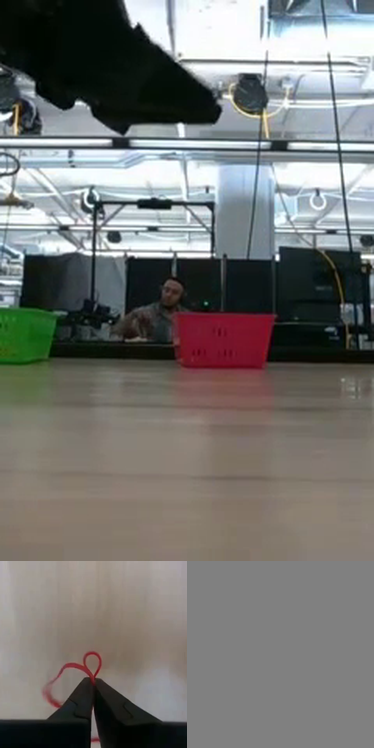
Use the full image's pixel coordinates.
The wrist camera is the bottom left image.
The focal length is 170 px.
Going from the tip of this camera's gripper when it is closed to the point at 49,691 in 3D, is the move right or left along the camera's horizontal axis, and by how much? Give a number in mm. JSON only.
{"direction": "left", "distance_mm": 36}

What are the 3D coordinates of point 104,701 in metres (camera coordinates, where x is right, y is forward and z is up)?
(0.005, 0.079, -0.022)

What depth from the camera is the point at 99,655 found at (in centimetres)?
11.7

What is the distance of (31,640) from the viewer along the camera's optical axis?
12.3 centimetres

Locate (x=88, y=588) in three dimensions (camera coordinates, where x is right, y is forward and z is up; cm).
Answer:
(-0.3, 10.5, 4.1)

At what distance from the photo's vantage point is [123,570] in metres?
0.099

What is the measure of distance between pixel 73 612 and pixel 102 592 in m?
0.022

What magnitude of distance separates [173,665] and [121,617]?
0.044 m

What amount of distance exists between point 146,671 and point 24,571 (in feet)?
0.344

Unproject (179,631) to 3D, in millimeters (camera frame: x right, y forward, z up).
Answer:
(50, 104, 14)

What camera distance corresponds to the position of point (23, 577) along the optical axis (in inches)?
4.34

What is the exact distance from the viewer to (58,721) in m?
0.035

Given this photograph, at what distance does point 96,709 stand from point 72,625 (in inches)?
2.23

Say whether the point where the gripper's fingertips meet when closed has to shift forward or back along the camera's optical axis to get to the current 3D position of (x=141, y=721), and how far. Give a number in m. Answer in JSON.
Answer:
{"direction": "back", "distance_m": 0.050}

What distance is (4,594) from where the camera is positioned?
11.6cm

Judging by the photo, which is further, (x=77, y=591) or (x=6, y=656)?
(x=6, y=656)

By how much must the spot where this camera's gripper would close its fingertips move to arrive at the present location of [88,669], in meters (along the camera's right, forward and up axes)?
(-0.004, 0.012, 0.008)

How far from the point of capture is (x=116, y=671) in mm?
118

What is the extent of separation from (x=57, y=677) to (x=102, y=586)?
0.072 m

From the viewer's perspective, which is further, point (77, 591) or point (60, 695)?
point (60, 695)

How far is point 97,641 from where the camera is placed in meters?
0.114

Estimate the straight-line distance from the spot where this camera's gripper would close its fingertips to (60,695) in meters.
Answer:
0.038

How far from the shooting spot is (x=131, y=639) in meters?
0.110

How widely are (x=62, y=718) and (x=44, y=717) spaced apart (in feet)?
0.314

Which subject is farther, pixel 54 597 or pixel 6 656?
pixel 6 656
